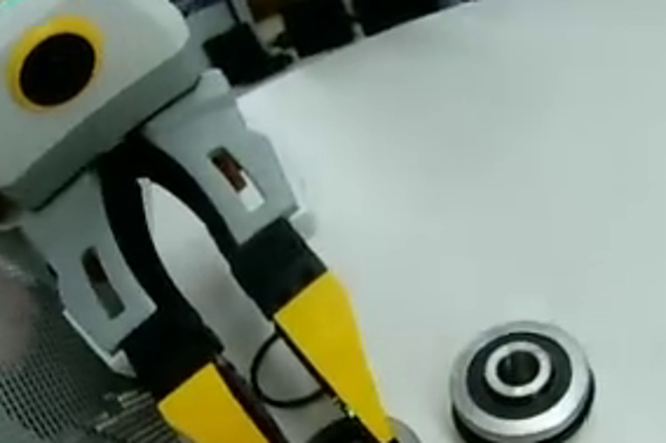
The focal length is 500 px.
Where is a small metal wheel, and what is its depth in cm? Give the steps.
Pixel: (521, 383)
Endpoints: (451, 390), (592, 390)
Size in the image = 592 - 451 = 141 px
Physical size ≈ 4.1 cm
Distance = focal length × physical size / size in the image = 500 × 4.1 / 141 = 14.5 cm
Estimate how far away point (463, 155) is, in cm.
27.5
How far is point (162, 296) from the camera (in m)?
0.136
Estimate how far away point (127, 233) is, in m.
0.145
